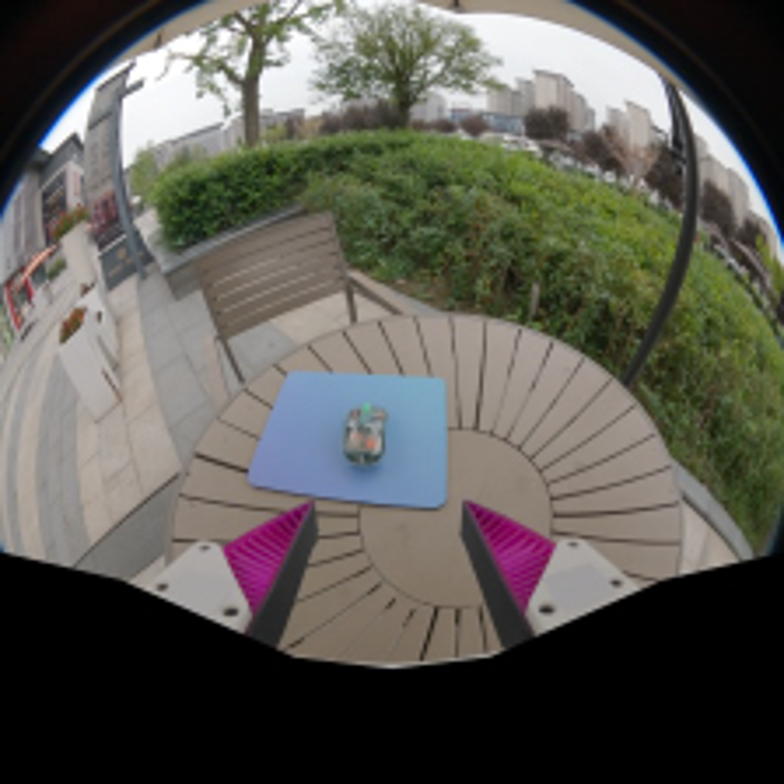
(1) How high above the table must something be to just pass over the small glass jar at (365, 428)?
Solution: 1.4 inches
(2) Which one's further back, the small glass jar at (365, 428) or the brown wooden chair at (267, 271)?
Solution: the brown wooden chair
